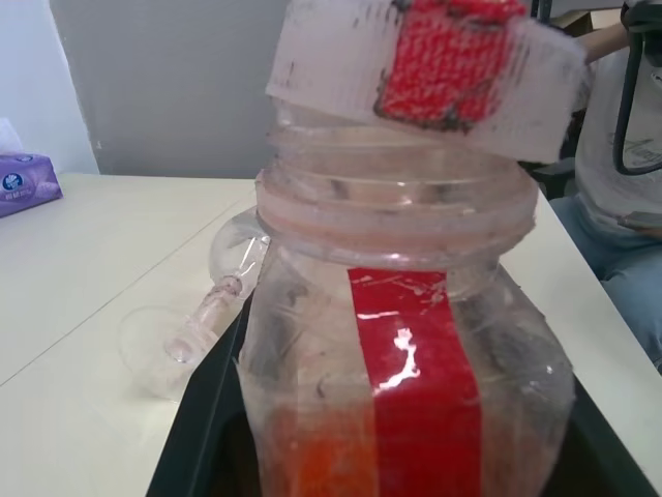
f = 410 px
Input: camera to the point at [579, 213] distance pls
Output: I'd estimate 96.6 centimeters.
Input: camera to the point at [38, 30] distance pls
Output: I'd estimate 68.0 centimeters.
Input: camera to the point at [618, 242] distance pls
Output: I'd estimate 89.5 centimeters.
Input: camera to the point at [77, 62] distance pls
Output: I'd estimate 73.1 centimeters.
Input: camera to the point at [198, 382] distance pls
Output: I'd estimate 6.7 centimeters.
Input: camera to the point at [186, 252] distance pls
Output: I'd estimate 42.3 centimeters.
